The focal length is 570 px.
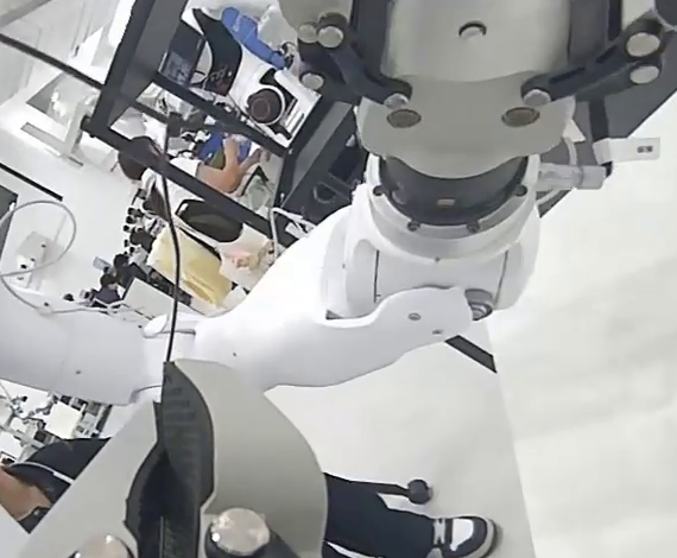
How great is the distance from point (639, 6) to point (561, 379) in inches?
12.77

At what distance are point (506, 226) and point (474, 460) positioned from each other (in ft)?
3.622

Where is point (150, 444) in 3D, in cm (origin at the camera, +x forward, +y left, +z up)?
(9.8, 3.4, -3.1)

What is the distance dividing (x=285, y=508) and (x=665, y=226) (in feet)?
1.465

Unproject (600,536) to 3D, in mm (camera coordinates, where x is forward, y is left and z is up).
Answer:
(362, -153, -152)

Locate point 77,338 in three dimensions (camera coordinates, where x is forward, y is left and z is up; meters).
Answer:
(0.505, 0.247, -0.057)

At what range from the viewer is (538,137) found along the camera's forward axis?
249 mm

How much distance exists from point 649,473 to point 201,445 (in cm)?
34.7

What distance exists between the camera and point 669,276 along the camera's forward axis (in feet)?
1.427

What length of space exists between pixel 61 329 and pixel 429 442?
44.49 inches

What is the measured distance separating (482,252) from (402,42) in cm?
14.0

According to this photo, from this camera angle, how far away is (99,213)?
4.552m

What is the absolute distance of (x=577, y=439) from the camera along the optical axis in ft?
1.365

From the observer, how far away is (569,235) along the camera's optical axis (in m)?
0.544

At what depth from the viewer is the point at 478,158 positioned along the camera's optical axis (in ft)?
0.863

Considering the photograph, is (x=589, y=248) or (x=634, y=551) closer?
(x=634, y=551)

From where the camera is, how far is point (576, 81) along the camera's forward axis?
214 mm

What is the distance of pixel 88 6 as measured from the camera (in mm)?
4969

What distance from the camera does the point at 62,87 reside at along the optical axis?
473.2cm
